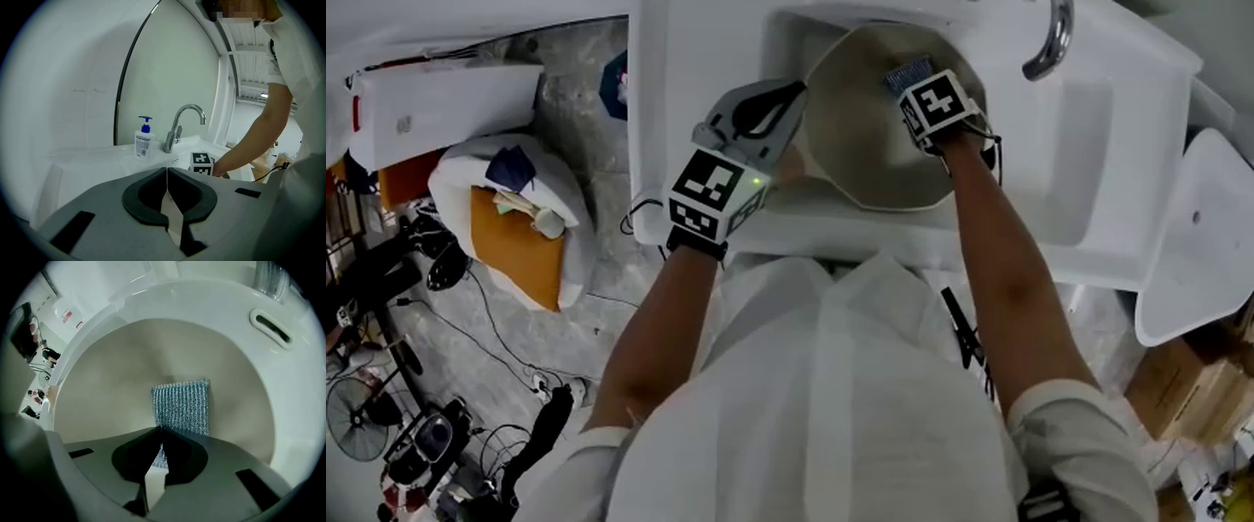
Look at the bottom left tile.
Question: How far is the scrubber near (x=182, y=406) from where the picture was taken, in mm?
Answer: Around 112 mm.

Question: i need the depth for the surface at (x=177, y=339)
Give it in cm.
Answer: Estimated at 10.0 cm.

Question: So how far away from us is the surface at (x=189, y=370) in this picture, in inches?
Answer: 4.4 in from the camera.

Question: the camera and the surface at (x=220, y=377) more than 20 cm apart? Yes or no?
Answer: No.

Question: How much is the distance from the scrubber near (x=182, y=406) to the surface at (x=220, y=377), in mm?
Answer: Roughly 66 mm.

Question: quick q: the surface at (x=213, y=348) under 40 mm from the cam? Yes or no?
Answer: No.

